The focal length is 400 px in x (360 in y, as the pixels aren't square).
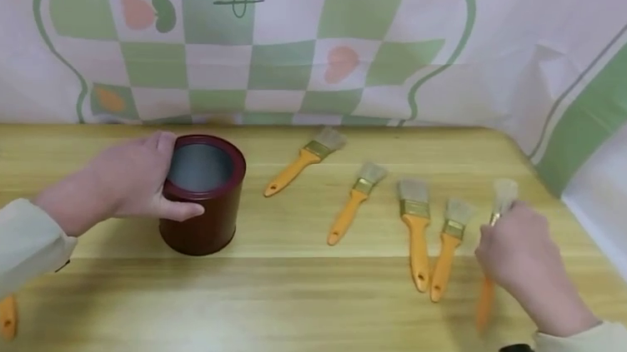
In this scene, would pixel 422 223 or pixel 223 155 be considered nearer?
pixel 223 155

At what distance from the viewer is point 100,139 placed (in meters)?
0.576

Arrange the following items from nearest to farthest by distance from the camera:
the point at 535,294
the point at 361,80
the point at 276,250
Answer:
the point at 535,294
the point at 276,250
the point at 361,80

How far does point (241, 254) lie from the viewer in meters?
0.500

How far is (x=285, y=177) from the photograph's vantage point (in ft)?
1.958

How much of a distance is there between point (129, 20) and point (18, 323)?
0.402 meters

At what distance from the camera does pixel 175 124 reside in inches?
25.37

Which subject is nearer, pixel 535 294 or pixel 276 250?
pixel 535 294

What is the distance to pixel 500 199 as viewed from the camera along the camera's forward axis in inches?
19.47

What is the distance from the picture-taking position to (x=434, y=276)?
1.781 ft

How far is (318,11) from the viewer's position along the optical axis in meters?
0.484

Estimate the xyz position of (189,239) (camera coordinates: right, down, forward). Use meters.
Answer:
(-0.150, 0.089, 0.475)

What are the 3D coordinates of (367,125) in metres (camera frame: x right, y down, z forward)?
(0.088, -0.098, 0.727)

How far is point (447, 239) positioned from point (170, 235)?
14.23 inches

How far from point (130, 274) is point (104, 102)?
30.8 cm

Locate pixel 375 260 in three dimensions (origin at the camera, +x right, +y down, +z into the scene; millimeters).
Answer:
(74, 118, 539)

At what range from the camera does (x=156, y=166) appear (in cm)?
36.7

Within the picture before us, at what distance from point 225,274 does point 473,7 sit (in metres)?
0.461

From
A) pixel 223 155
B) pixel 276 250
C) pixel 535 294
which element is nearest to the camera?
pixel 535 294

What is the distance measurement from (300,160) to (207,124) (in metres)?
0.178

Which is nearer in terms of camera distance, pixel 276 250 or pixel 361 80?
pixel 276 250

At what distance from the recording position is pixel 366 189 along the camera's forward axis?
2.025 ft

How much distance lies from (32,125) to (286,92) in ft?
1.383
